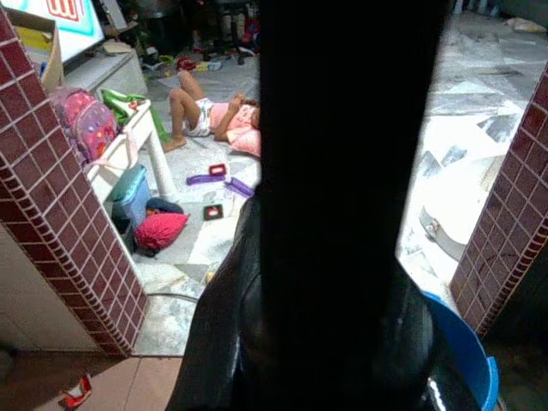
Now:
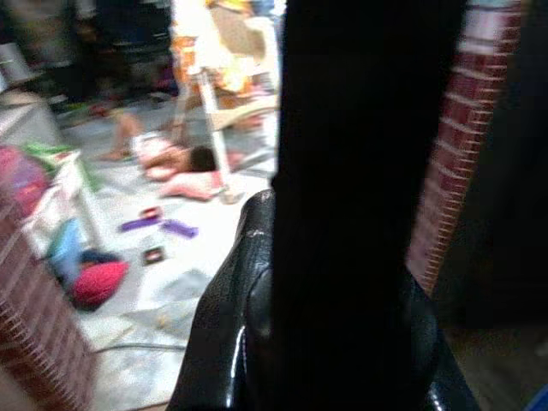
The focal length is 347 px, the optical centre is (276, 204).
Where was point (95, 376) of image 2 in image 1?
[144, 316]
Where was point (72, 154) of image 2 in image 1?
[143, 104]
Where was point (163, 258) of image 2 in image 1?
[221, 215]
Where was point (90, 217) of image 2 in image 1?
[158, 167]
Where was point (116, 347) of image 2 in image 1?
[166, 293]
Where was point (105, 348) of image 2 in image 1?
[157, 292]
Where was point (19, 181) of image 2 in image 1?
[92, 125]
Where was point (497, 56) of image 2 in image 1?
out of view
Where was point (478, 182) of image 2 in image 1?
out of view
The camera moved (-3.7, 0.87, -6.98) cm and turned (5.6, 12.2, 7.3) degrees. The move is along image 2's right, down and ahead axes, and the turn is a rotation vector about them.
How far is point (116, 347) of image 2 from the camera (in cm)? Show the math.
Same point in image 1: (166, 293)
Lens distortion: small
Corrected for the turn = (166, 293) rotated by (-5.6, -12.2, -7.3) degrees = (89, 361)
Shift in x = 89 - 116 = -27 px
Pixels from centre = 89 - 276 = -187 px
Depth = (focal length * move right - pixels from centre * move ahead) / shift = (347 * (-3.7) - (-187) * (-6.98)) / (-27) = (-1283.9 - 1305.26) / (-27) = -2589.16 / (-27) = 95.9 cm
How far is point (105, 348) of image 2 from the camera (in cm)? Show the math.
Same point in image 1: (157, 292)
Lens distortion: small
Corrected for the turn = (157, 292) rotated by (-5.6, -12.2, -7.3) degrees = (77, 362)
Shift in x = 77 - 105 = -28 px
Pixels from centre = 77 - 276 = -199 px
Depth = (focal length * move right - pixels from centre * move ahead) / shift = (347 * (-3.7) - (-199) * (-6.98)) / (-28) = (-1283.9 - 1389.02) / (-28) = -2672.92 / (-28) = 95.5 cm
